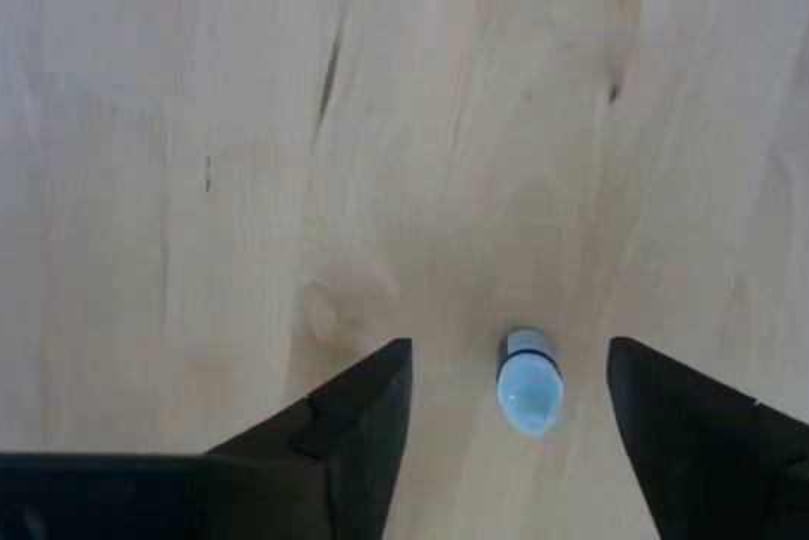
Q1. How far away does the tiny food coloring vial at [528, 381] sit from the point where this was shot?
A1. 12.8 cm

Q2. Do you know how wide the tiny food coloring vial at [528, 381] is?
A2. 1.7 cm

